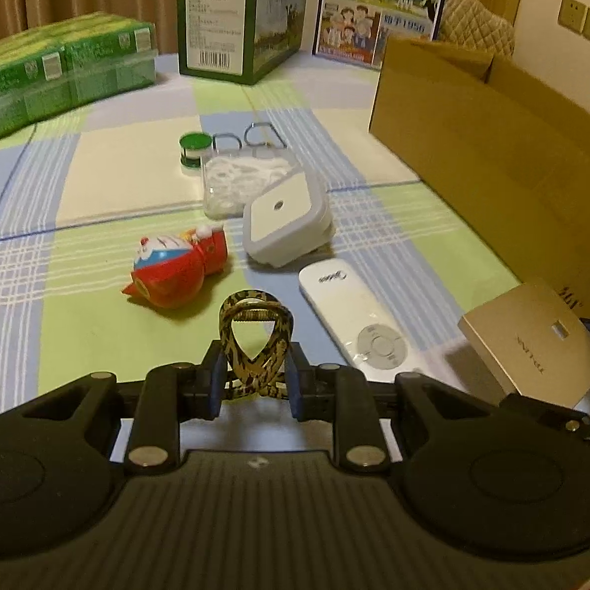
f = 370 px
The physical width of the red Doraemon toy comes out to 0.043 m.
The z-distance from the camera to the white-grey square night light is 0.245 m.
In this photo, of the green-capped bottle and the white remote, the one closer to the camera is the white remote.
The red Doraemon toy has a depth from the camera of 0.208 m.
